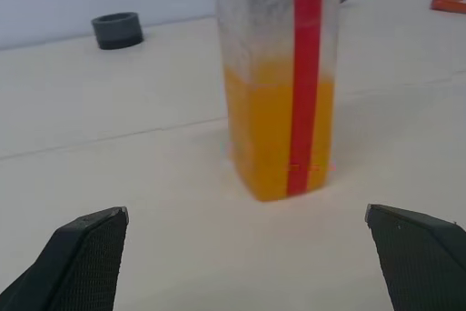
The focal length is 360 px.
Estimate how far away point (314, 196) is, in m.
0.195
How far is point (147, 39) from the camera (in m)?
0.495
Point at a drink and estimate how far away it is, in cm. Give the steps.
Location: (274, 131)
Edges: (224, 84), (334, 84)
Span in the image = 334 - 224 = 110 px
Actual span: about 5.7 cm
Depth = focal length * actual span / span in the image = 360 * 5.7 / 110 = 18.7 cm
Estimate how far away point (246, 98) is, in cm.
16.8
